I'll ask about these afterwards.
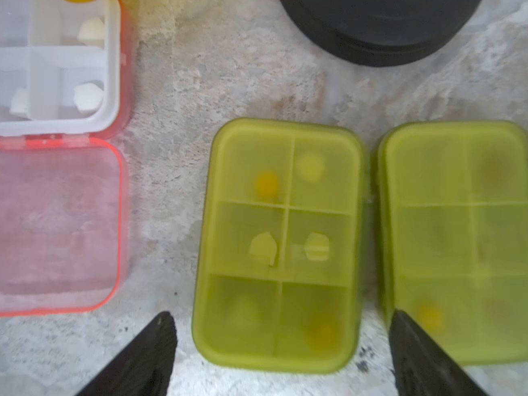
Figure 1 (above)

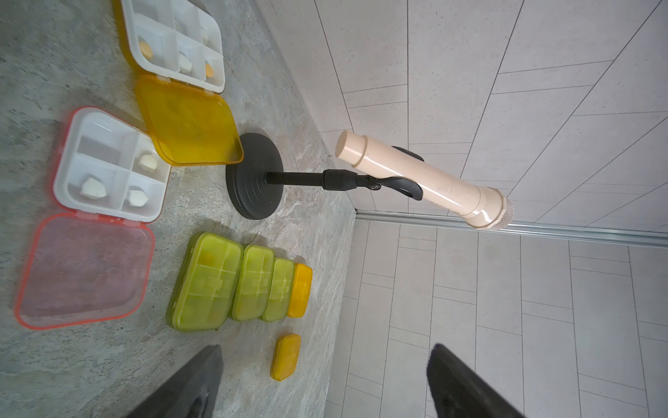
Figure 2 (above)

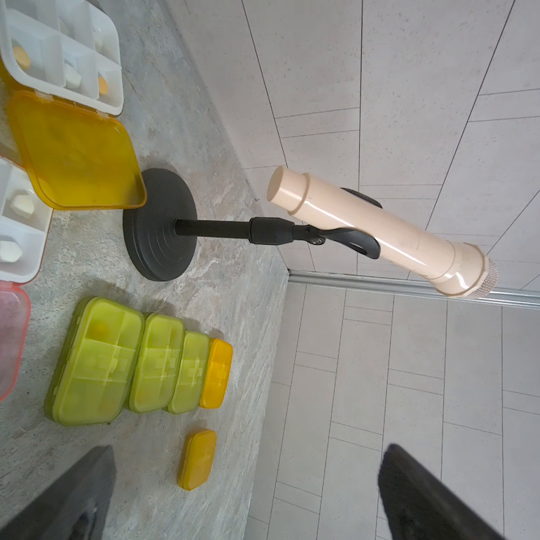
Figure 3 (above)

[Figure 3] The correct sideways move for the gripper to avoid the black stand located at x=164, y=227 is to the right.
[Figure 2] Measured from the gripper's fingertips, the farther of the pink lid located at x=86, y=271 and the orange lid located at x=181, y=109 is the orange lid.
